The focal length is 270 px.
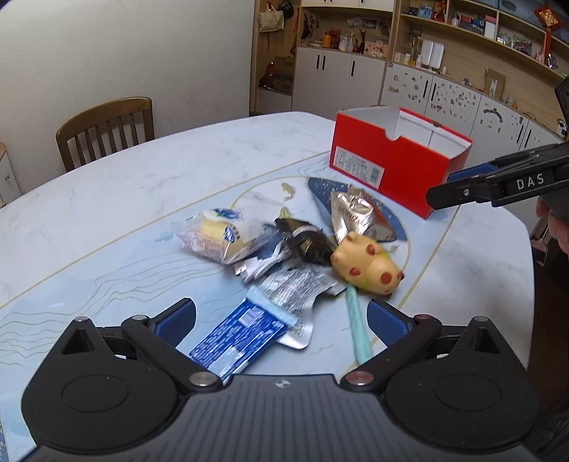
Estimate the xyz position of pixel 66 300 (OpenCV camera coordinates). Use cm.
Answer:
(-23.9, 7.1, 21.7)

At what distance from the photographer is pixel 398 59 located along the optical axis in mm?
1724

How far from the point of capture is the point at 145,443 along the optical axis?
35 millimetres

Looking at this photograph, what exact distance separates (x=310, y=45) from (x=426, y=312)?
290.8 centimetres

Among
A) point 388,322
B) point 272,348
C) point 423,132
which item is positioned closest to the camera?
point 388,322

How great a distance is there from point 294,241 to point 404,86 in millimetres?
2151

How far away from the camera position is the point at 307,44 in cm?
226.4

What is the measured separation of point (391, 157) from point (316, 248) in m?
0.225

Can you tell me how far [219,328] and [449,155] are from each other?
618mm

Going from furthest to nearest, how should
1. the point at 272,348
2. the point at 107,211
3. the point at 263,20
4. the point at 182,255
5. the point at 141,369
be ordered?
the point at 263,20 > the point at 107,211 > the point at 182,255 > the point at 272,348 > the point at 141,369

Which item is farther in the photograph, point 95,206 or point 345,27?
point 345,27

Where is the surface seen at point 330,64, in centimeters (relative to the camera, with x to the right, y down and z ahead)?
(45.4, -163.2, 210.5)

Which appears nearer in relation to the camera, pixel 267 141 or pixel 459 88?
pixel 267 141

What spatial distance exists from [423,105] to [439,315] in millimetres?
2067

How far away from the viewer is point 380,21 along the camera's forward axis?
1794mm

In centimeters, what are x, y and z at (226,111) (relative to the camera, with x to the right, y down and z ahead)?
(-30.4, -68.8, 132.9)

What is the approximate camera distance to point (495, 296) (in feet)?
0.876

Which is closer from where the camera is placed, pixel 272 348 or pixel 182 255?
pixel 272 348

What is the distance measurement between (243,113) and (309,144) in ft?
3.391

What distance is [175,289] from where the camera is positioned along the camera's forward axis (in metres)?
0.252

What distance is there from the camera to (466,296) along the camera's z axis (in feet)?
0.878

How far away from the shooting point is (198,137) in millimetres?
566

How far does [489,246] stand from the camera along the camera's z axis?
348 millimetres
